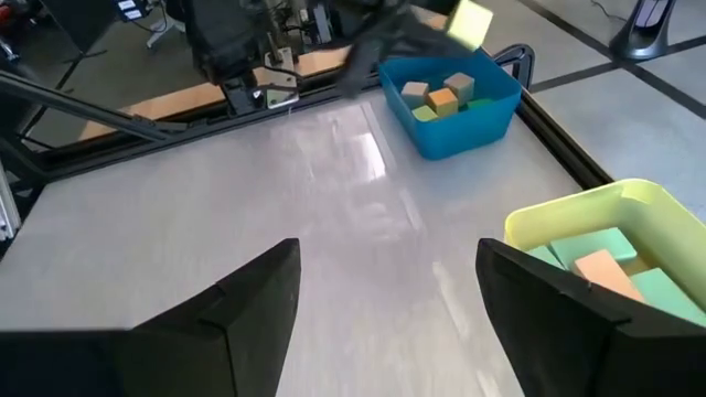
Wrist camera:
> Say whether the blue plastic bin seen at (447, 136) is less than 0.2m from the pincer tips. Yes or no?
no
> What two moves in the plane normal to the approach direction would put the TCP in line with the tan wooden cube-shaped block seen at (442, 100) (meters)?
Roughly 0.107m to the right and 0.010m up.
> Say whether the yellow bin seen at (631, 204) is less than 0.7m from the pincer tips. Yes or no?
yes
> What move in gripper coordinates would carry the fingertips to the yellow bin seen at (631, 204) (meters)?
The gripper should go 0.226m to the right, 0.055m down and 0.183m forward.
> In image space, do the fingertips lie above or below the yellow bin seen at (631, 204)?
The fingertips appear below the yellow bin seen at (631, 204) in the 2D image.
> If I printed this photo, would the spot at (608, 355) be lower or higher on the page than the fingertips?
The spot at (608, 355) is lower in the photo.
